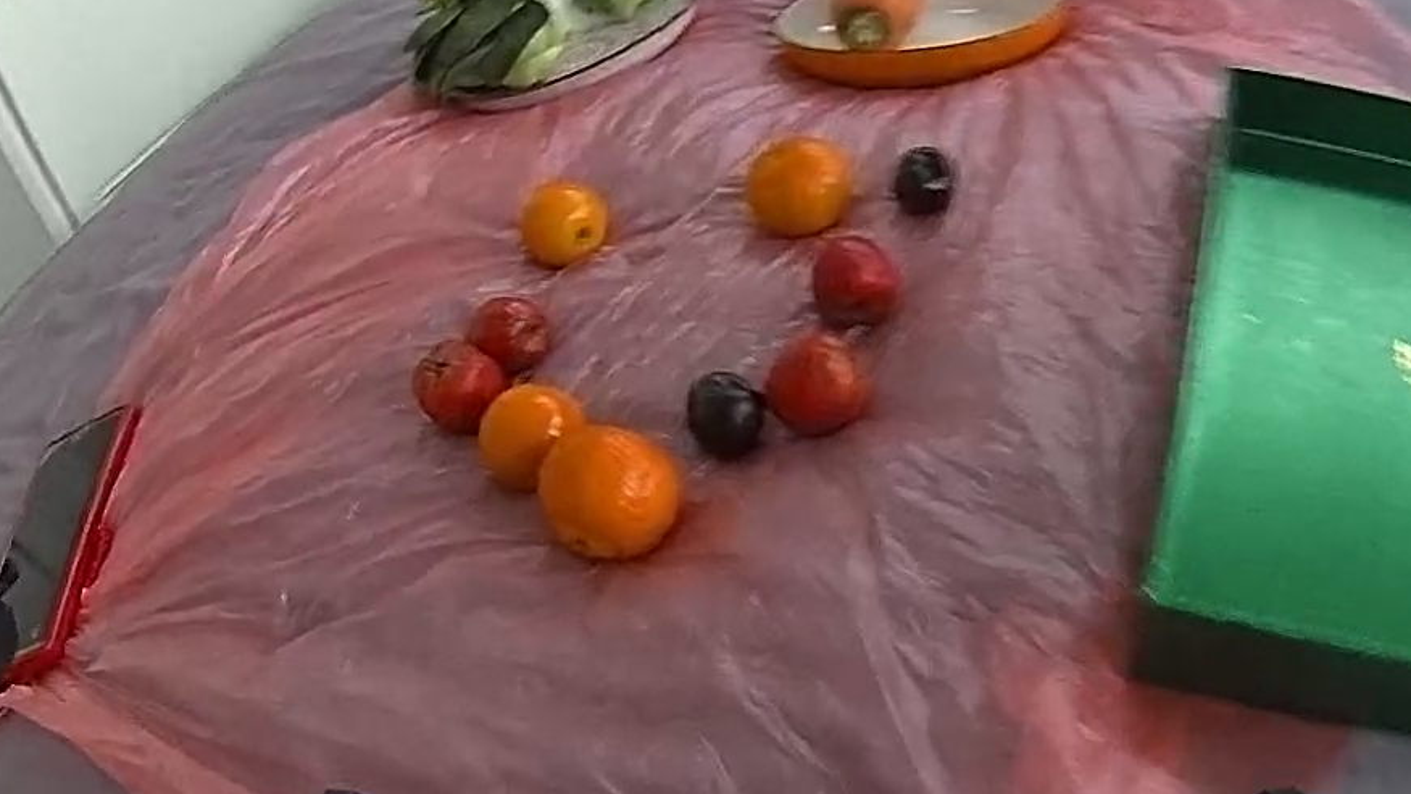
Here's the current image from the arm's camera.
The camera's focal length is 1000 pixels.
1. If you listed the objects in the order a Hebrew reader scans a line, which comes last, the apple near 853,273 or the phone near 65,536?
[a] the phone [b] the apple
a
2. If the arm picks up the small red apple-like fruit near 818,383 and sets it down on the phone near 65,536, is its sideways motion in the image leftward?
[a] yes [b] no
a
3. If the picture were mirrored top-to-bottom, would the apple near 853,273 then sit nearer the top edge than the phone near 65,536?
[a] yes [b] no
b
